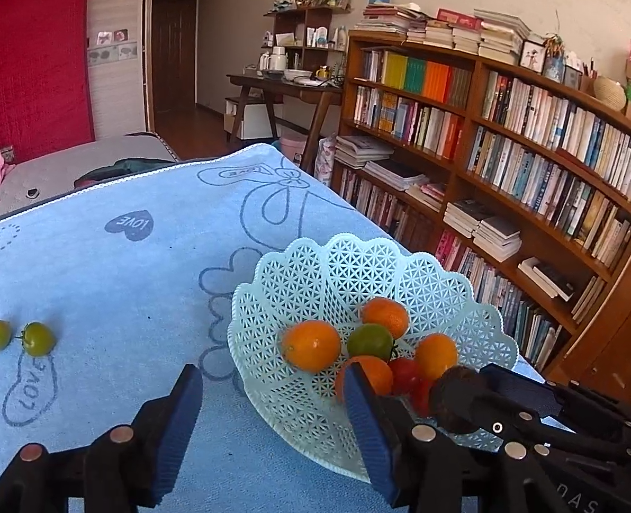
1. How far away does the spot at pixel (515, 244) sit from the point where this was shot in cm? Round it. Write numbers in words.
one hundred twenty-eight centimetres
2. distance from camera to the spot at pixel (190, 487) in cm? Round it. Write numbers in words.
sixteen centimetres
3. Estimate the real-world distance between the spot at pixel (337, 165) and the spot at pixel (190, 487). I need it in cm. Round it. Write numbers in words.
one hundred ninety-nine centimetres
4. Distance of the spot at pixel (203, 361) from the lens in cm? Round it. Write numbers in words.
twenty-three centimetres
